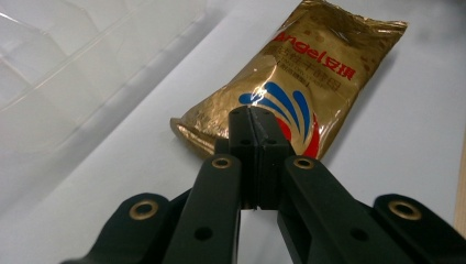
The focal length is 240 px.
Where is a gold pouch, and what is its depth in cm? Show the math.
Pixel: (304, 77)
Endpoints: (263, 47), (337, 131)
Apparent size = √((337 − 263)² + (131 − 47)²) = 112 px
Physical size ≈ 7.6 cm
Depth = focal length × physical size / apparent size = 240 × 7.6 / 112 = 16.3 cm
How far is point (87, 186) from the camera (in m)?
0.149
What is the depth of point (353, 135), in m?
0.170
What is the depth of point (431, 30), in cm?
24.0
